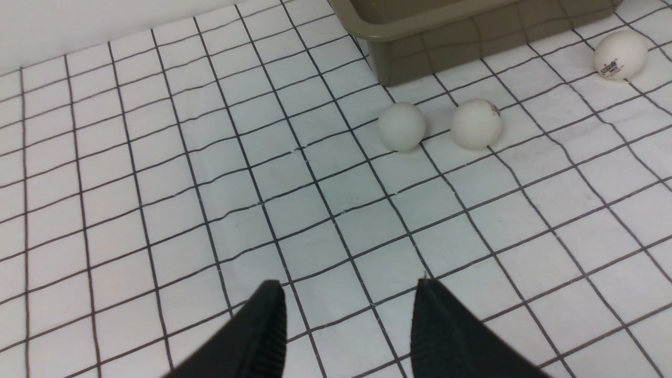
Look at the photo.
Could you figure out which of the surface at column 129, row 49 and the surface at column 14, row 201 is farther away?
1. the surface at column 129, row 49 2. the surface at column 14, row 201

1. the surface at column 129, row 49

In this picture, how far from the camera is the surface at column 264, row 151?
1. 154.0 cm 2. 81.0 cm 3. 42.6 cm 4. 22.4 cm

3. 42.6 cm

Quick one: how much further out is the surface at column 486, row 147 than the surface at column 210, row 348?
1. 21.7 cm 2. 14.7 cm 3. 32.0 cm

3. 32.0 cm

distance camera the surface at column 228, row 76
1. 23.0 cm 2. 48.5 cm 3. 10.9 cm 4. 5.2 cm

2. 48.5 cm

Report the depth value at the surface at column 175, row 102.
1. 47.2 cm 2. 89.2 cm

1. 47.2 cm

